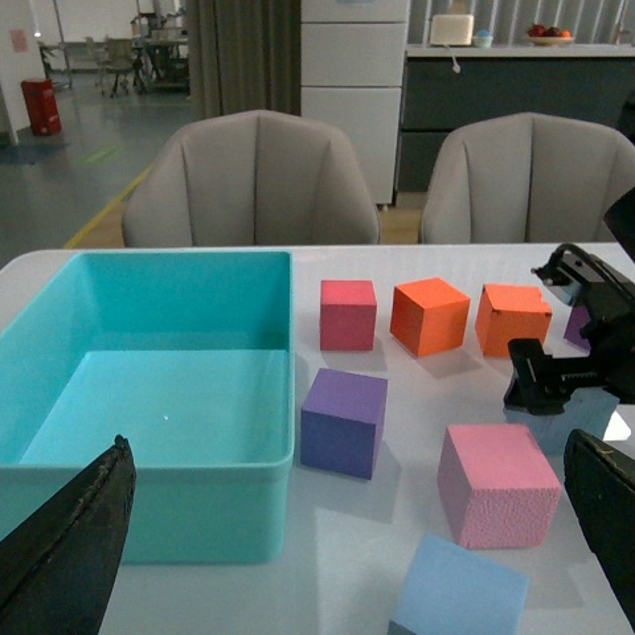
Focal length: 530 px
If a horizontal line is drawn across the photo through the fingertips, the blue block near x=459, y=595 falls below it.
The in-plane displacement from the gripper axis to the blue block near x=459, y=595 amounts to 82 millimeters to the right and 190 millimeters down.
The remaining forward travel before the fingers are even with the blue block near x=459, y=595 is 89 millimeters.
